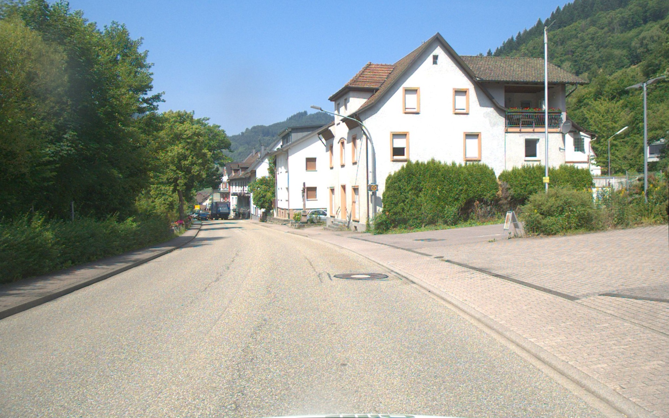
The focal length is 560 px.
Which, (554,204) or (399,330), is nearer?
(399,330)

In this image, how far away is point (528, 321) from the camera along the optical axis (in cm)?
733

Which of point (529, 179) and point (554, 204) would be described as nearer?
point (554, 204)

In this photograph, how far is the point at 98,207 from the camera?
83.8 feet

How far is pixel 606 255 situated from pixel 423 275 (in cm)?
416

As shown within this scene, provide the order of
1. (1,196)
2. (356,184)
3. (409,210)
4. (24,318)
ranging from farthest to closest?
1. (356,184)
2. (409,210)
3. (1,196)
4. (24,318)

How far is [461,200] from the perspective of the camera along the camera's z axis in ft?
103

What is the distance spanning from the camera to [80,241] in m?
16.2

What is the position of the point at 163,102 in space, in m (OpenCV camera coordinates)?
(-9.82, -5.46, 31.37)

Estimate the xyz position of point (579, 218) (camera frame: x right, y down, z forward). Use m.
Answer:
(8.18, 0.44, 19.20)

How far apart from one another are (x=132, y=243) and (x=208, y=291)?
12.6 m

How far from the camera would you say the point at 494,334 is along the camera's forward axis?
6.96m

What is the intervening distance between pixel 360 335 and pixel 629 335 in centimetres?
300

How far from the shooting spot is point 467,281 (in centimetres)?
1109

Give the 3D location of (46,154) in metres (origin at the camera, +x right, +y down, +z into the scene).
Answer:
(-8.82, -1.47, 16.89)

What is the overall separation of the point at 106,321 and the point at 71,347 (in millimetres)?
1576

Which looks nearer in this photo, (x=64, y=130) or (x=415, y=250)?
(x=415, y=250)

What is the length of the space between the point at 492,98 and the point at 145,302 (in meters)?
31.3

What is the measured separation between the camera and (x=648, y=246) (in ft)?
43.8

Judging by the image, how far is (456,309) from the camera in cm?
859

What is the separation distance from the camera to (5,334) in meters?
7.58

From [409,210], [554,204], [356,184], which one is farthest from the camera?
[356,184]

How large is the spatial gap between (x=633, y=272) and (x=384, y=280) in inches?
188
